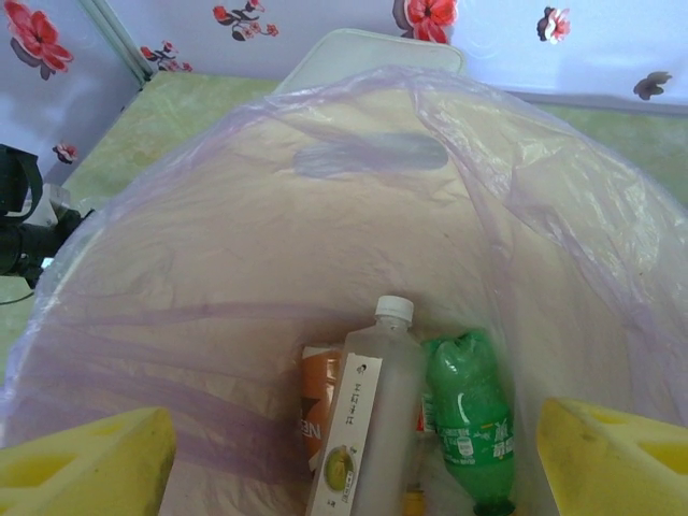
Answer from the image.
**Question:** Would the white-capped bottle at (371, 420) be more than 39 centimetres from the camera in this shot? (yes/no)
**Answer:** no

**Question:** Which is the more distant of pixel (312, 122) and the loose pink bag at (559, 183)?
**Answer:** pixel (312, 122)

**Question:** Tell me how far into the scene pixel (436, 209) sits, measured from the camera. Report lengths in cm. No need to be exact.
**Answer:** approximately 25 centimetres

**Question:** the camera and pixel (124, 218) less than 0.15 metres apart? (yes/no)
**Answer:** no

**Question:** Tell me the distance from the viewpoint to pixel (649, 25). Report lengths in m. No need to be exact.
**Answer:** approximately 0.47 metres

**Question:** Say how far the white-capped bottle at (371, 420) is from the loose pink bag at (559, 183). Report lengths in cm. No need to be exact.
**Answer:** approximately 21 centimetres

